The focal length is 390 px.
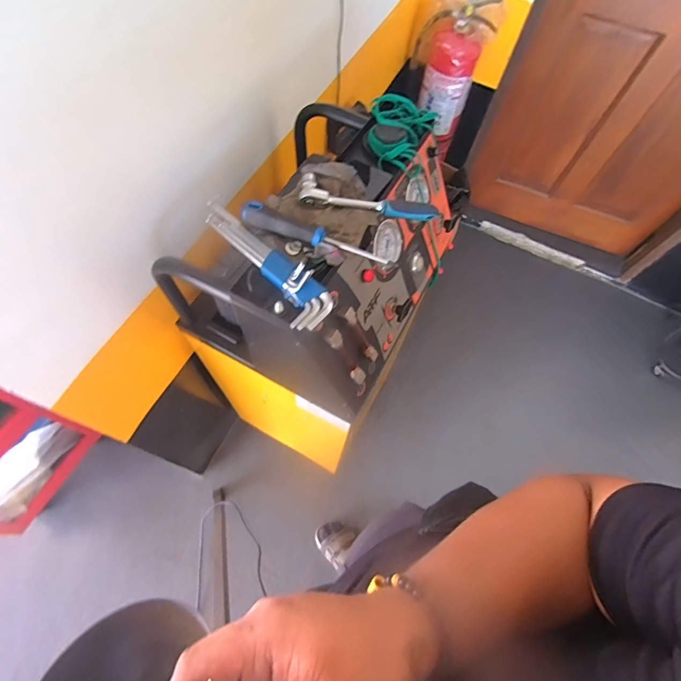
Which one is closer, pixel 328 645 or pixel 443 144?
pixel 328 645

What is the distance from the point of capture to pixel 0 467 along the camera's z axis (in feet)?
3.495

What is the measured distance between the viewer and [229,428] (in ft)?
4.314

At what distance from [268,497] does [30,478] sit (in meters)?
0.666

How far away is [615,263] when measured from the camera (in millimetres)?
1638

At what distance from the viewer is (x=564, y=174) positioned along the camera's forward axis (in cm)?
150.9

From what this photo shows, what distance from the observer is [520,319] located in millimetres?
1873

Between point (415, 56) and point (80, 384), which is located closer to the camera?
point (80, 384)

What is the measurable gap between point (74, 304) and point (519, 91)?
1.483m

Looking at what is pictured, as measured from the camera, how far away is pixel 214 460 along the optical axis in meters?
1.311

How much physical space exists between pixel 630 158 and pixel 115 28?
1584 millimetres

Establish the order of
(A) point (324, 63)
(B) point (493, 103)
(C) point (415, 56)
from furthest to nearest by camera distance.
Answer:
(B) point (493, 103), (C) point (415, 56), (A) point (324, 63)

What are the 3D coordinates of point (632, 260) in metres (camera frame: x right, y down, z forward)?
(1.179, -0.321, 1.586)

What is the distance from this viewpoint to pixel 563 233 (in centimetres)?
167.2

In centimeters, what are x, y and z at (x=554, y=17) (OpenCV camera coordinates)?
(61.9, -93.6, 113.8)

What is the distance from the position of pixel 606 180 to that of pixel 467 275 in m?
0.625

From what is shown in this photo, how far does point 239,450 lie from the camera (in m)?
1.327

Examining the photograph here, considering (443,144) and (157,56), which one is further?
(443,144)

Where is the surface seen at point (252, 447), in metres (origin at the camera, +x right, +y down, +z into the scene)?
(-0.300, 0.367, 1.346)

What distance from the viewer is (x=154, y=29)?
533 mm

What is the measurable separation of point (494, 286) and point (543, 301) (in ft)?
0.745

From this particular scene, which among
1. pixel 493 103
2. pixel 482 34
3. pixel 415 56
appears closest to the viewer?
pixel 482 34

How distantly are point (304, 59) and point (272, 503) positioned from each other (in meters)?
1.212
